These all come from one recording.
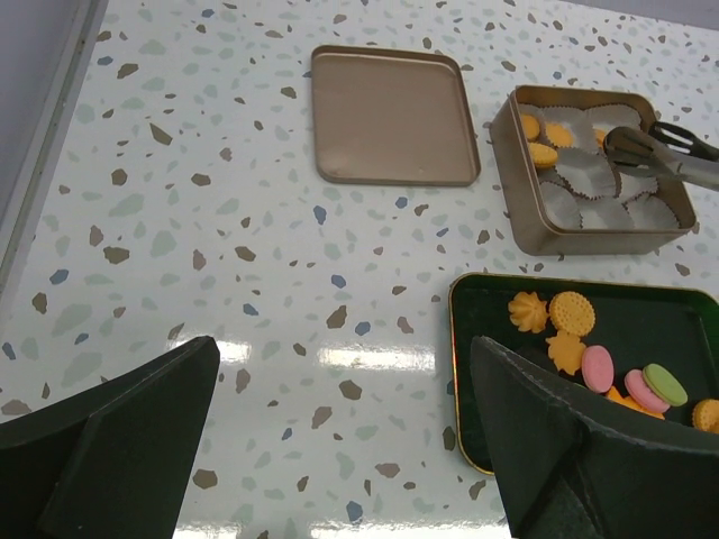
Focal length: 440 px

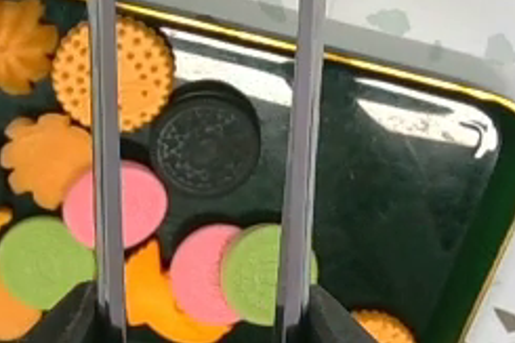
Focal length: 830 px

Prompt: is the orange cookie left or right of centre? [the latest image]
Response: left

